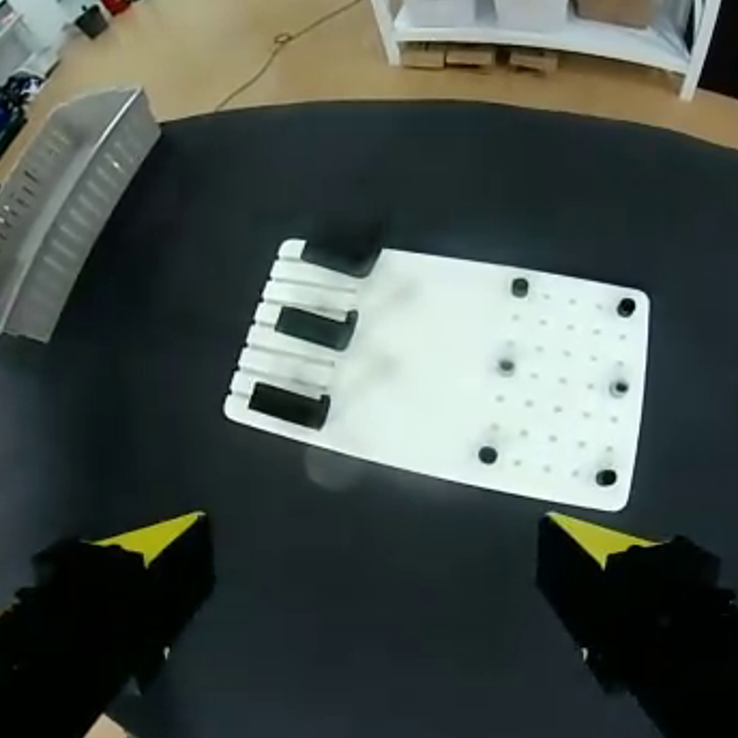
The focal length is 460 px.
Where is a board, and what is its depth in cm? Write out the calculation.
Location: (455, 367)
Edges: (422, 474), (462, 261)
Apparent size = √((462 - 422)² + (474 - 261)²) = 217 px
True size ≈ 15.7 cm
Distance from the camera = focal length · true size / apparent size = 460 · 15.7 / 217 = 33.3 cm
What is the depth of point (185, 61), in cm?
188.0
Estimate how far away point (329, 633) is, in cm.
27.7
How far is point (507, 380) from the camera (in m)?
0.299
